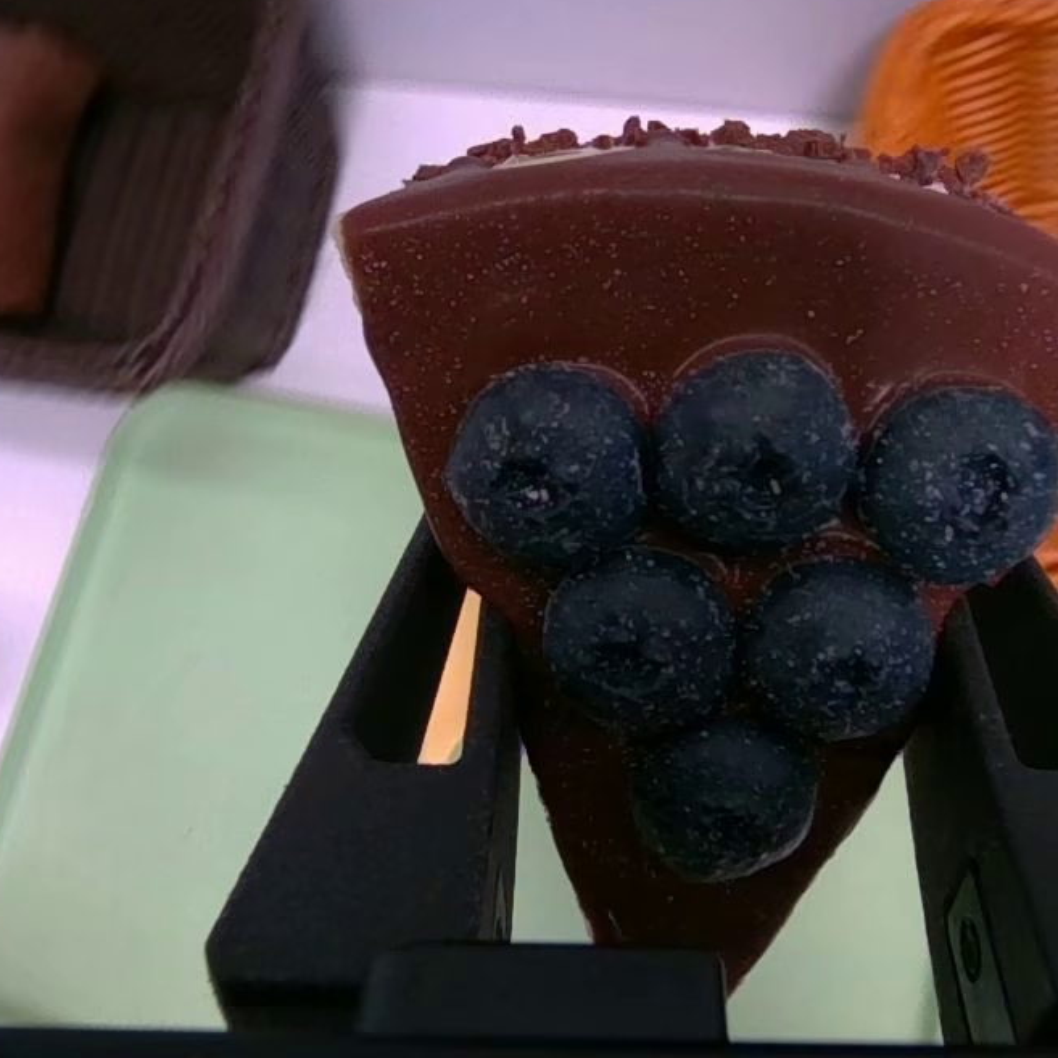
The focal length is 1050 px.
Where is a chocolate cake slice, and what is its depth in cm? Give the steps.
Pixel: (770, 379)
Edge pixels: (340, 240), (932, 653)
Size in pixels = √((932 − 340)² + (653 − 240)²) = 722 px
True size ≈ 5.7 cm
Distance from the camera = focal length × true size / size in pixels = 1050 × 5.7 / 722 = 8.3 cm
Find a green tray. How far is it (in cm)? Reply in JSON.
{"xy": [248, 524], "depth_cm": 45.2}
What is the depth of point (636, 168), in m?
0.07
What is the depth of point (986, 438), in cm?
7.6
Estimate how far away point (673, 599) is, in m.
0.08
